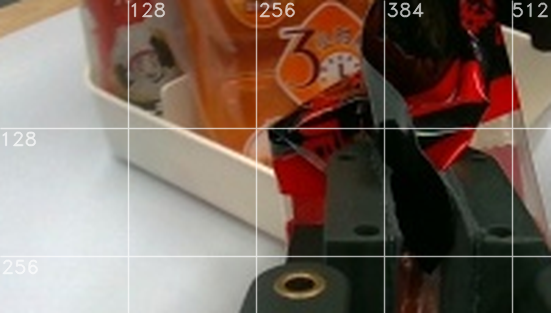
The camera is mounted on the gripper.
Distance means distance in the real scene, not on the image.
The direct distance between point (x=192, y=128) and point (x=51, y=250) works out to 9.0 cm.
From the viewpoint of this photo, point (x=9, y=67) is 44.7 cm away.
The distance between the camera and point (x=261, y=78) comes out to 29.5 cm.
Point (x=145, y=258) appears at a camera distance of 30.4 cm.
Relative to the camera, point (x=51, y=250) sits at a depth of 30.7 cm.
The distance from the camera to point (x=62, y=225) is 32.2 cm.
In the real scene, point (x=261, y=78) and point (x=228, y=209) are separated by 7.0 cm, point to point.
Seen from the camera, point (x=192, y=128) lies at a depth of 32.3 cm.
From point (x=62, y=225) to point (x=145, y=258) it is 5.0 cm.
